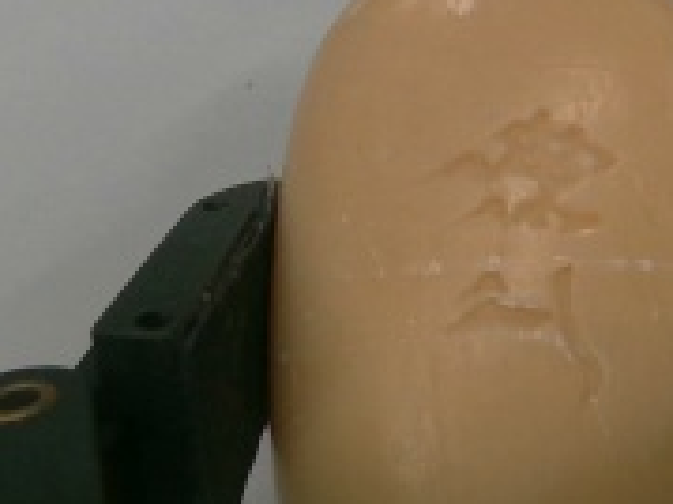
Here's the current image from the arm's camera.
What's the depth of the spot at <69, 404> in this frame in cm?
6.9 centimeters
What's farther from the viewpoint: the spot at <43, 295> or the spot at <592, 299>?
The spot at <43, 295>
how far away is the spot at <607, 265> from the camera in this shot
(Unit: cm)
7.4 centimeters
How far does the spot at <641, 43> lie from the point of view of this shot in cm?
8.3 centimeters
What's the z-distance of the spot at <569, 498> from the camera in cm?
7.0 centimeters
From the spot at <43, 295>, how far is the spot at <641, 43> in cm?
11.5 centimeters
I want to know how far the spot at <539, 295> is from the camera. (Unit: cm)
7.4 centimeters
